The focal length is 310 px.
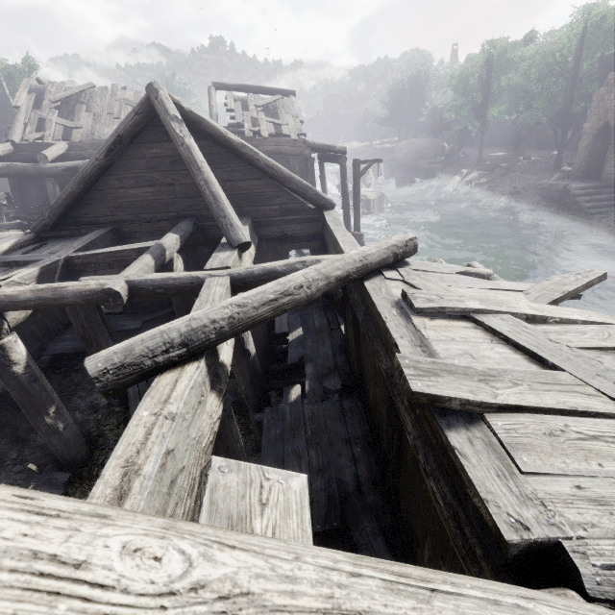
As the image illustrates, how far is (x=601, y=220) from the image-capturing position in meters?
20.2

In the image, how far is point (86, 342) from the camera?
7.62m

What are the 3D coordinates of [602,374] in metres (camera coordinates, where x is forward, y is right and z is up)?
(2.88, 2.76, -0.62)

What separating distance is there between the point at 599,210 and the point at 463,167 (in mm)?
21060

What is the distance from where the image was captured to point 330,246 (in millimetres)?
7992

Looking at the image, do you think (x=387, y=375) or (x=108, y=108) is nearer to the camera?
(x=387, y=375)

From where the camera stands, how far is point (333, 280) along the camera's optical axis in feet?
13.7

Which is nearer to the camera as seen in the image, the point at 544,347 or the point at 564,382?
the point at 564,382

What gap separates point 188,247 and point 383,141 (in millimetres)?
70895

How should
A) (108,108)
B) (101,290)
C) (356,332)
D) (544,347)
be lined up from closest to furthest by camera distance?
(544,347)
(101,290)
(356,332)
(108,108)

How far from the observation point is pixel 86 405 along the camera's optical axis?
8.41 metres

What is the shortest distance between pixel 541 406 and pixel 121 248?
7732 mm

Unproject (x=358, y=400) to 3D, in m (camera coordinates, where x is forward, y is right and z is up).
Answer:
(6.53, 1.09, -1.97)

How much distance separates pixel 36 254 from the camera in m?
7.04

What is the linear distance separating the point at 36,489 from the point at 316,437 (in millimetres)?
5756

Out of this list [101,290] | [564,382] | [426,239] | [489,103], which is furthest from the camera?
[489,103]

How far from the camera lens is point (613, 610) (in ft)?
4.48

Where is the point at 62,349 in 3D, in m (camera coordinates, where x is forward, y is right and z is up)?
(8.86, -7.05, -1.20)

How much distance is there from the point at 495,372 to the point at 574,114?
36808mm

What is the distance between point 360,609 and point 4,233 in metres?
14.4

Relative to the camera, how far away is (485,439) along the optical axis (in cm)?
221

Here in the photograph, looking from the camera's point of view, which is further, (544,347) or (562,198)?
(562,198)

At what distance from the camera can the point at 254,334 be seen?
8.86 m
